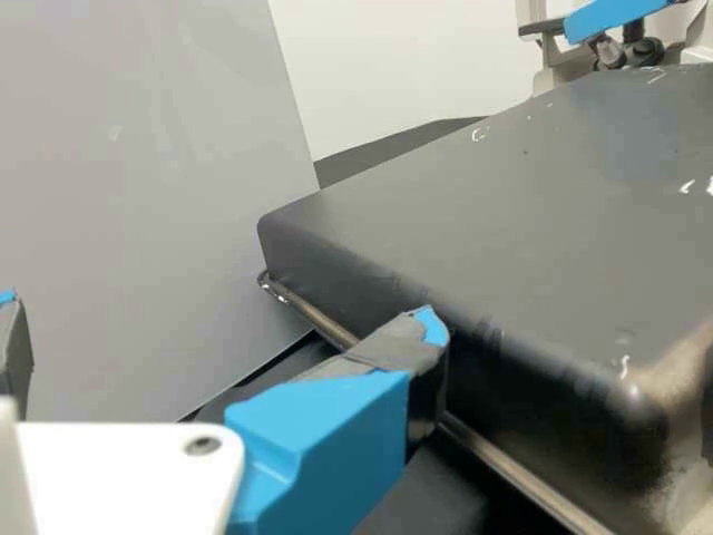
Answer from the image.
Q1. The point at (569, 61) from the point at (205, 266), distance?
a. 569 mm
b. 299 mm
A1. a

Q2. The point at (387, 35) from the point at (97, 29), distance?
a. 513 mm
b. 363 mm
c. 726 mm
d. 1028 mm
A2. d

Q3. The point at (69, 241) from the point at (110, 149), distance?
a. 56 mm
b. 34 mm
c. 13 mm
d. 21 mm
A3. a

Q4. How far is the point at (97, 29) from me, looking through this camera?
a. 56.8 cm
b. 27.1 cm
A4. b

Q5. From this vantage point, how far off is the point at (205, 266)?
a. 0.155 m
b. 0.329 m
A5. b

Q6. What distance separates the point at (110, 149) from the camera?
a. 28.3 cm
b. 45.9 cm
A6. a

